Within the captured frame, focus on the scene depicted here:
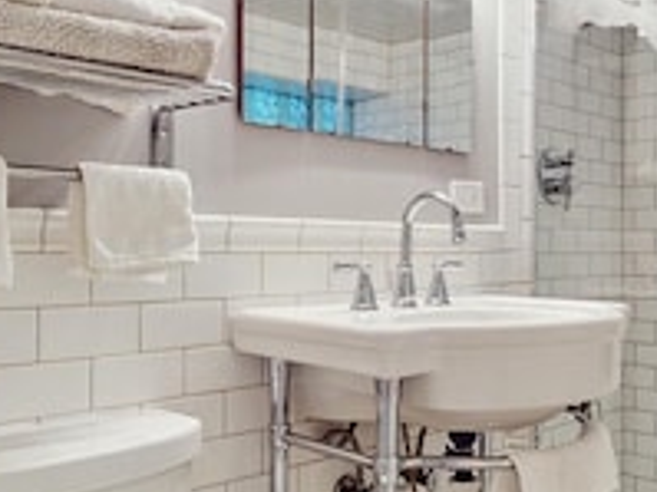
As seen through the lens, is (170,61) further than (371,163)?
No

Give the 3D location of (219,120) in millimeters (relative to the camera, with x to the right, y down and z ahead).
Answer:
(-193, -229, 1545)

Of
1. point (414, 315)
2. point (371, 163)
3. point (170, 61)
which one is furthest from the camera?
point (371, 163)

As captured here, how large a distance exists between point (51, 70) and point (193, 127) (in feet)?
1.26

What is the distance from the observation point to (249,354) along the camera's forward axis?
1.52 m

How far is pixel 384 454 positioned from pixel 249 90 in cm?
72

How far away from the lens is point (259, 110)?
5.24 feet

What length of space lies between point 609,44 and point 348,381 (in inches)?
57.1

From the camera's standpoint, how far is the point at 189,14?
126cm

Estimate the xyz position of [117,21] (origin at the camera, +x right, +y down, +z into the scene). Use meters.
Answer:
(-0.29, -0.31, 1.18)

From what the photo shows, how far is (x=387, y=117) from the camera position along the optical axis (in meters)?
1.83

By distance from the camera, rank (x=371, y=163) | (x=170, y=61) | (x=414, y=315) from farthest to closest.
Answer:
(x=371, y=163), (x=414, y=315), (x=170, y=61)

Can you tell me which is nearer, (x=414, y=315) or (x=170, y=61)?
(x=170, y=61)

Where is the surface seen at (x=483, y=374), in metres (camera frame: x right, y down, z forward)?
(0.24, 0.20, 1.27)

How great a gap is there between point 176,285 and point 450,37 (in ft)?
3.14

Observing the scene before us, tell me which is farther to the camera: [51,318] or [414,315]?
[414,315]

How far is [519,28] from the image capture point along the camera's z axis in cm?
215

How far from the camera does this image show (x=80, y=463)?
108cm

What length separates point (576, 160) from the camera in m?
2.27

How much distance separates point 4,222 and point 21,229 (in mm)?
138

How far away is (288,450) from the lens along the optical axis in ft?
4.98

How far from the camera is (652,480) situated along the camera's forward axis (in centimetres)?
240

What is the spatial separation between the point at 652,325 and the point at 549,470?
3.77 feet
